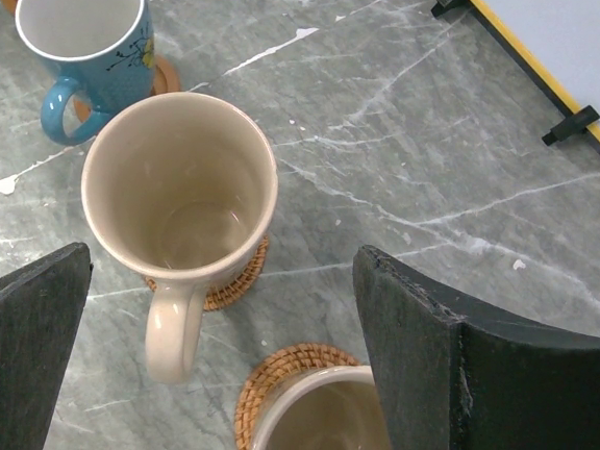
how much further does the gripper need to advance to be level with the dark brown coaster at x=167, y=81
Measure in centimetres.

24.6 cm

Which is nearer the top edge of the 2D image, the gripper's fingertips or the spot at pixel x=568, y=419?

the gripper's fingertips

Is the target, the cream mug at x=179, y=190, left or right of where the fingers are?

left

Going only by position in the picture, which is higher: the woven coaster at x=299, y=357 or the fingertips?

the fingertips

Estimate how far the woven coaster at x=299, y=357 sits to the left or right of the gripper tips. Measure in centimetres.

right 4.9 cm

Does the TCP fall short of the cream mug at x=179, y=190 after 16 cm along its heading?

no

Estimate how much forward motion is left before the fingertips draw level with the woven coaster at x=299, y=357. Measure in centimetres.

3.8 cm

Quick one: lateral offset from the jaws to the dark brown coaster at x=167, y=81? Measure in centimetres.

left 5.7 cm

